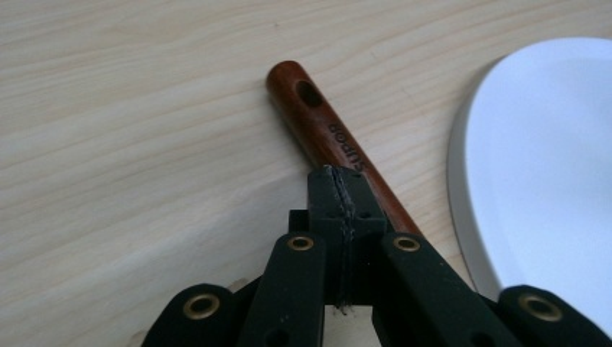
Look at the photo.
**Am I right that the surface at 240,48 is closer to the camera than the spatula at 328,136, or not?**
no

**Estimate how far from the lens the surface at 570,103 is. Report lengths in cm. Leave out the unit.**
14.8

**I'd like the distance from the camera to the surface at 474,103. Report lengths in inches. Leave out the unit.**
5.5

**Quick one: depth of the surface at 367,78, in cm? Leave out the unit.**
15.3

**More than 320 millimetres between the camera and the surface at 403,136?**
no

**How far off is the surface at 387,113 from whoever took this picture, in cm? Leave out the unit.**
14.3

